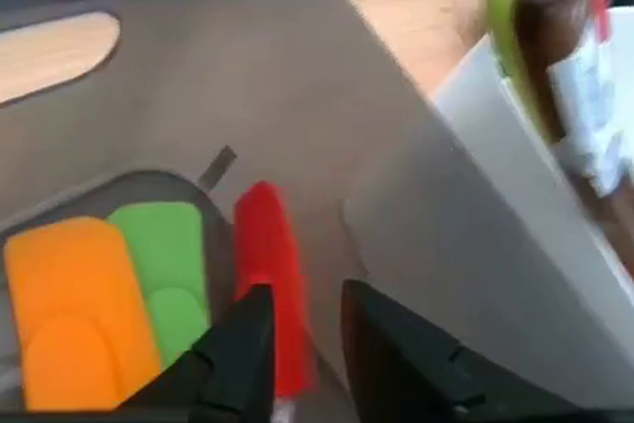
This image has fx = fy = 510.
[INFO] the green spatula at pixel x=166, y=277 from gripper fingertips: 40mm
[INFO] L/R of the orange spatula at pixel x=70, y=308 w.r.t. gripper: Left
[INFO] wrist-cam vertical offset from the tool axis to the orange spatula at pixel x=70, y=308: 7mm down
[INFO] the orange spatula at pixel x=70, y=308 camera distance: 120mm
